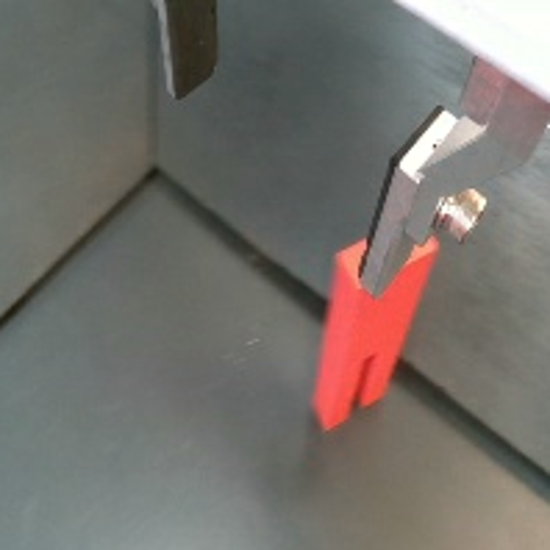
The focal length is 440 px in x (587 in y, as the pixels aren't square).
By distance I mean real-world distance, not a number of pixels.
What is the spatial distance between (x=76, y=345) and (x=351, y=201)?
18.4 centimetres

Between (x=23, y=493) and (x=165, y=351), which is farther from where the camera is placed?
(x=165, y=351)

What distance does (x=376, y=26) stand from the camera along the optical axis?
0.858 feet

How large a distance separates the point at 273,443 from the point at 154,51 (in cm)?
24.2

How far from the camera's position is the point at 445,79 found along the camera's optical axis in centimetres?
24.7

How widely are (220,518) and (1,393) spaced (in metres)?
0.143

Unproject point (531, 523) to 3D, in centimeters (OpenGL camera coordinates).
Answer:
(12.9, -9.3, -23.0)

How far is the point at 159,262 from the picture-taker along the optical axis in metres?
0.299

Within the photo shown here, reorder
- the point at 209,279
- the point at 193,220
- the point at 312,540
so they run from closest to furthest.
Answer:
the point at 312,540 < the point at 209,279 < the point at 193,220

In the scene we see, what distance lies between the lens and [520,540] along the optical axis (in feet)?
0.743

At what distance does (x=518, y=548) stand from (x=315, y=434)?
0.105 metres

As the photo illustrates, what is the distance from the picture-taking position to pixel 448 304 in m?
0.248

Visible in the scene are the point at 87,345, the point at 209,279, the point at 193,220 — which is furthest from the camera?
the point at 193,220

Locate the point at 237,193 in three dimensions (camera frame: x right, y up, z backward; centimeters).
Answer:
(-2.6, 4.3, -30.2)

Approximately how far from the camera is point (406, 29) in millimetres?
255

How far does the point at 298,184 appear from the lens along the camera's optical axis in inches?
11.15

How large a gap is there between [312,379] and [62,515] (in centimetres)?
14.6

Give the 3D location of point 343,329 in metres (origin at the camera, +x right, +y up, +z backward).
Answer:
(0.029, -0.017, -0.191)

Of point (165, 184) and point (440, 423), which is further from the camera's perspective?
point (165, 184)

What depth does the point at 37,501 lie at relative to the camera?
0.222 m

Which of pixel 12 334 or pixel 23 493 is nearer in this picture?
pixel 23 493

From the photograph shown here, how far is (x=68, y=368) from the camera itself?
0.849 feet
